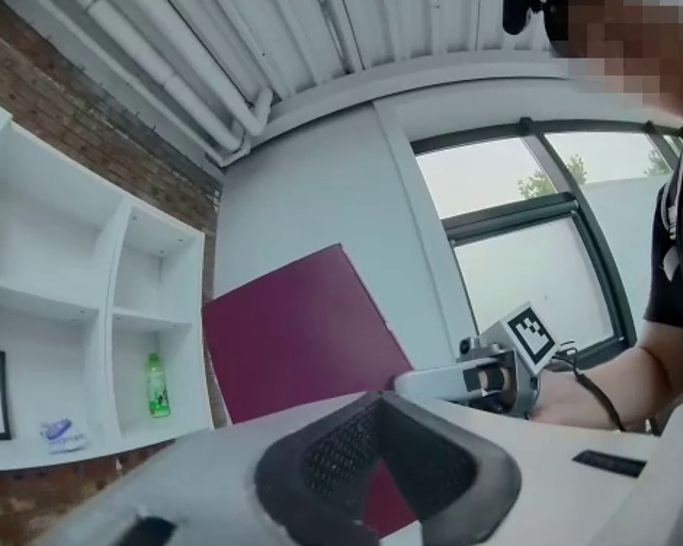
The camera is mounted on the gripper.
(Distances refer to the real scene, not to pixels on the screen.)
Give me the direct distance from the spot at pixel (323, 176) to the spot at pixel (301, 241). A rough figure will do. 360 mm.
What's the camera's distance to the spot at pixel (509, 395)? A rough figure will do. 141 mm.
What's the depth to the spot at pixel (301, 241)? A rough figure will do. 997 mm.
